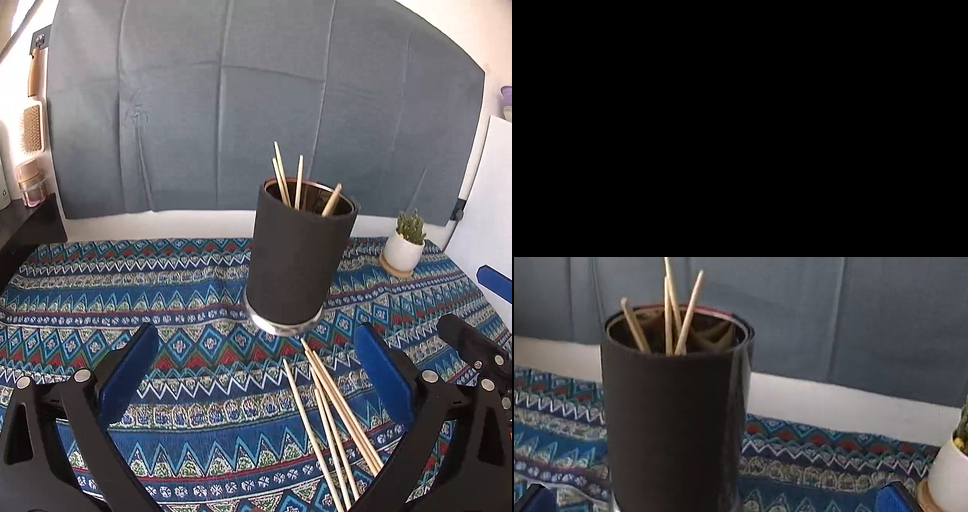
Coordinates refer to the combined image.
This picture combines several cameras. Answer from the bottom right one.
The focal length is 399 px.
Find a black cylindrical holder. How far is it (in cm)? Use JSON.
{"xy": [677, 427], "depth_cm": 25.1}
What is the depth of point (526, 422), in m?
0.440
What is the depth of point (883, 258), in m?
0.444
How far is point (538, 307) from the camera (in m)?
0.647
